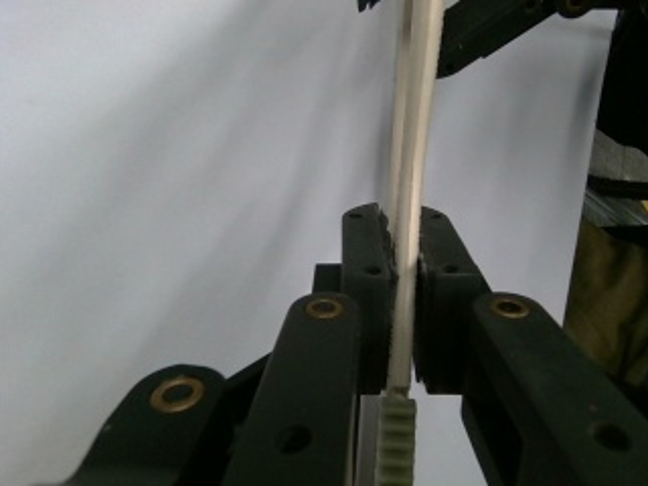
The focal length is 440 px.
Q: Can you estimate how far the spot at pixel 173,142 is from the thin cream bar seen at 410,152? Measure in centimetres. Digits only.
A: 10.2
Q: Which is more close to camera, the spot at pixel 280,221 or the thin cream bar seen at 410,152?
A: thin cream bar seen at 410,152
Q: Is the spot at pixel 132,302 at less than 24 cm from the camera?
A: yes
